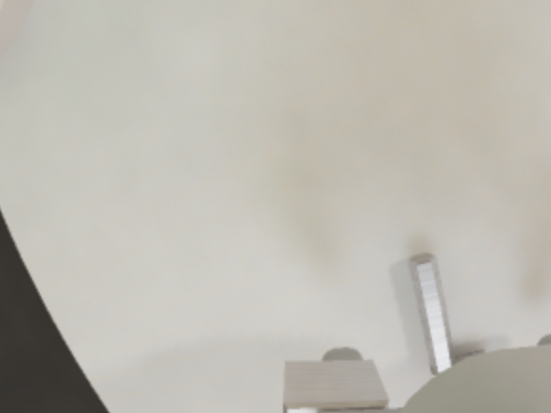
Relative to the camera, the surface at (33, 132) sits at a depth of 16 cm.
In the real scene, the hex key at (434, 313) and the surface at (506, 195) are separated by 5 cm, point to point.
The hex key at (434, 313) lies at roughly 14 cm from the camera.
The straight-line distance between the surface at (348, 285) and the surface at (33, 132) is 14 cm.
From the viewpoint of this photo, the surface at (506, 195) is 13 cm away.
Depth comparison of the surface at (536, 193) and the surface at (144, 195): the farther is the surface at (144, 195).
